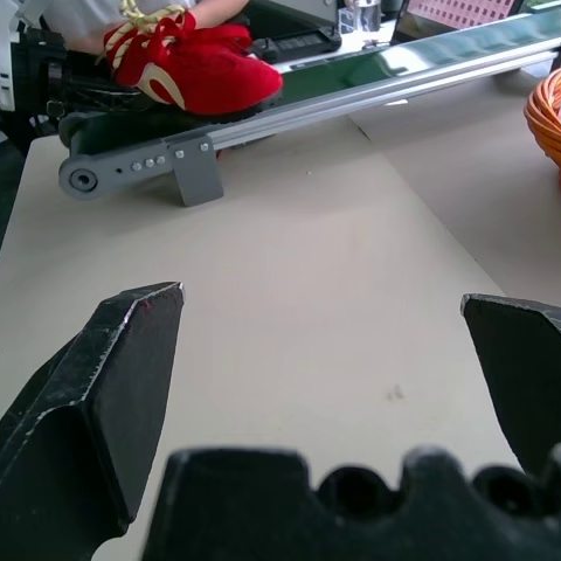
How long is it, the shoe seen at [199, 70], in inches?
approx. 5.8 inches

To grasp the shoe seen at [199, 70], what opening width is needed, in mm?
approx. 65 millimeters

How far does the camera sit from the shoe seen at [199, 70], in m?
approx. 0.370 meters

